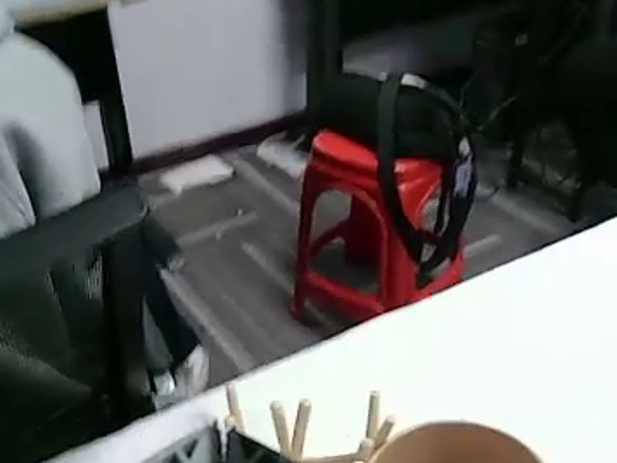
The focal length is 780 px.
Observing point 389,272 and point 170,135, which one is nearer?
point 389,272

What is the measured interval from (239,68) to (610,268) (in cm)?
163.2

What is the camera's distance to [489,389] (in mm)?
586

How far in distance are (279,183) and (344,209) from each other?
299 mm

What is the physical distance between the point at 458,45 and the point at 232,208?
848mm

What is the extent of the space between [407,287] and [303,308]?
0.261 m

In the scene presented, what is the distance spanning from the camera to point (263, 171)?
2.202m

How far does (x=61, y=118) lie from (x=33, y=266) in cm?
30.6

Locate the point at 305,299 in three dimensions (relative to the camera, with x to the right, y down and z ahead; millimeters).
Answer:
(-7, 144, 1642)

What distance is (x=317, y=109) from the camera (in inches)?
61.68

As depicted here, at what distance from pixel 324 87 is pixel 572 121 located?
0.639 m

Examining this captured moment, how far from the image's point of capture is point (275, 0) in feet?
7.060

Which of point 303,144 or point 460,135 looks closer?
point 460,135

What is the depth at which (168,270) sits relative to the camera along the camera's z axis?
1.836 metres

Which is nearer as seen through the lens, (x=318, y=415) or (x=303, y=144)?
(x=318, y=415)

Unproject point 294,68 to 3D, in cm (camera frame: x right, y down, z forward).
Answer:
(-4.1, -46.6, 229.0)

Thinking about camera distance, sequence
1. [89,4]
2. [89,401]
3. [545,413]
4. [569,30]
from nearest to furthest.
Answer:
[545,413], [89,401], [89,4], [569,30]

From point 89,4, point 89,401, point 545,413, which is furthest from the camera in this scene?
point 89,4

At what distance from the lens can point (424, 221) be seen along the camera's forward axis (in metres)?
1.603

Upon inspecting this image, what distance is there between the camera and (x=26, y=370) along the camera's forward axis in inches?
27.93

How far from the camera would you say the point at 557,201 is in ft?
6.860

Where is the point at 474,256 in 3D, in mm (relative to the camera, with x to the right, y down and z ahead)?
(398, 61, 1900)

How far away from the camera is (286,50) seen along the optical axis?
7.370 ft
